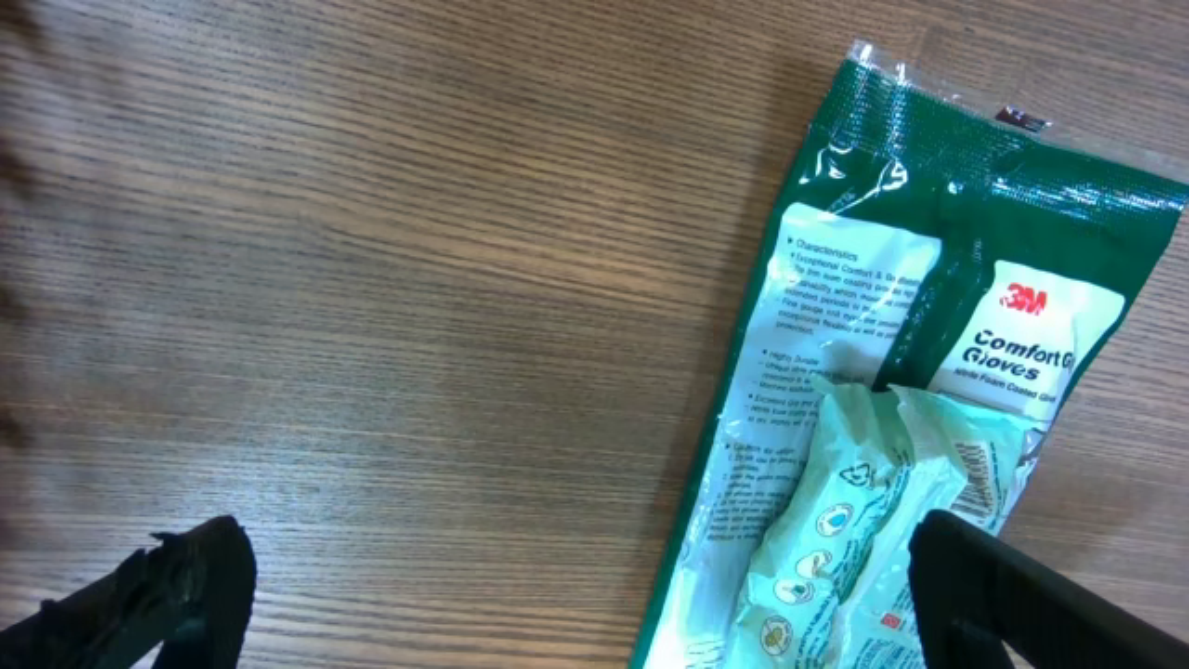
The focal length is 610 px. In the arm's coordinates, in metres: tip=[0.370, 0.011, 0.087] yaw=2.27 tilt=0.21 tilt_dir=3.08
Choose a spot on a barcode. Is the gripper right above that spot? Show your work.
Barcode: pixel (976, 500)
Going straight down, the gripper lands at: (547, 348)
Error right in the picture ≈ 0.128 m
Error up in the picture ≈ -0.042 m
Picture right, in the arm's axes = (cos(yaw), sin(yaw)) = (cos(2.27), sin(2.27)) = (-0.644, 0.765)
Picture up, in the arm's axes = (-sin(yaw), cos(yaw)) = (-0.765, -0.644)
Move = error right · picture right + error up · picture up = 0.128 · (-0.644, 0.765) + (-0.042) · (-0.765, -0.644) = (-0.050, 0.125) m
Target = tip + move = (0.370, 0.011) + (-0.050, 0.125) = (0.320, 0.136) m
Length of the move = √((-0.050)² + 0.125²) = 0.135 m
Lined up (within 0.02 m)? 0.135 ≥ 0.02, so no
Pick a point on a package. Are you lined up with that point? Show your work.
Package: pixel (963, 244)
Going straight down, the gripper lands at: (547, 348)
Error right in the picture ≈ 0.127 m
Error up in the picture ≈ 0.033 m
Picture right, in the arm's axes = (cos(yaw), sin(yaw)) = (cos(2.27), sin(2.27)) = (-0.644, 0.765)
Picture up, in the arm's axes = (-sin(yaw), cos(yaw)) = (-0.765, -0.644)
Move = error right · picture right + error up · picture up = 0.127 · (-0.644, 0.765) + 0.033 · (-0.765, -0.644) = (-0.107, 0.076) m
Target = tip + move = (0.370, 0.011) + (-0.107, 0.076) = (0.263, 0.087) m
Length of the move = √((-0.107)² + 0.076²) = 0.131 m
Lined up (within 0.02 m)? 0.131 ≥ 0.02, so no
